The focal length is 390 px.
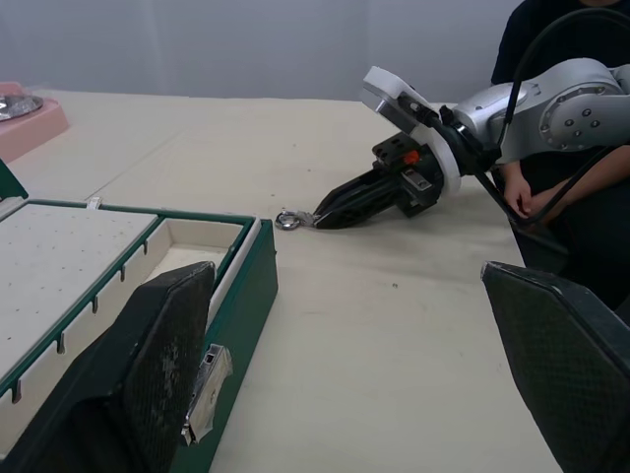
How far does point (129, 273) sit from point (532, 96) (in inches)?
11.71

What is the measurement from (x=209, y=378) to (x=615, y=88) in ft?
1.00

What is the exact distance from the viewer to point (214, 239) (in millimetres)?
248

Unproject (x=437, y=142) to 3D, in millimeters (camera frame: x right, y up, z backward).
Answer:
(90, 68, -284)

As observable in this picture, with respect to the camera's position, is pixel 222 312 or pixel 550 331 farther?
pixel 222 312

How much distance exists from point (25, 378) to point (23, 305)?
0.122 feet

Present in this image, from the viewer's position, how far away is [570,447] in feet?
0.22

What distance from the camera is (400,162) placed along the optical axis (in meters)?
0.29

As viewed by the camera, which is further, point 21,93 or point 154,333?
point 21,93

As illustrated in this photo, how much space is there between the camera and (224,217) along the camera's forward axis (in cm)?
24.3

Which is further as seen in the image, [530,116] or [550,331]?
[530,116]

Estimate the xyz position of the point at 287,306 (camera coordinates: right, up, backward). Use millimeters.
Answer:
(-18, -47, -257)

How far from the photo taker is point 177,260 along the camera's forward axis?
0.831ft

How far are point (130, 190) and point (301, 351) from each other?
0.27 m

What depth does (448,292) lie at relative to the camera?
10.48 inches

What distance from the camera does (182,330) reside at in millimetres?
78

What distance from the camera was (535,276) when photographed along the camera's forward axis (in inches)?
3.20

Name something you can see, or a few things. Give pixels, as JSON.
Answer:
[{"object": "seated person", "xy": [596, 229]}]
